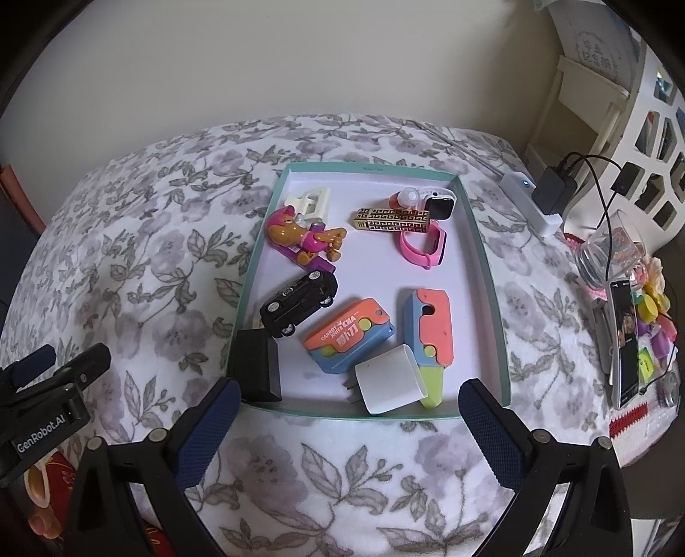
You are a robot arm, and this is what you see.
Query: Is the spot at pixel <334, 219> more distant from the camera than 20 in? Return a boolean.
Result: False
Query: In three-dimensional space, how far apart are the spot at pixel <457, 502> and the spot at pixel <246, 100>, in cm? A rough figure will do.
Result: 73 cm.
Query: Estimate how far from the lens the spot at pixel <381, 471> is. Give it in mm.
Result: 177 mm.
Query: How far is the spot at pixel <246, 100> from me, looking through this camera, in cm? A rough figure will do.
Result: 42 cm.
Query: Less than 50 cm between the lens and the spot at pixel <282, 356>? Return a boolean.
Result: True
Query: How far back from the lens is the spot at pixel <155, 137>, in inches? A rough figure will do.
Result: 18 in.
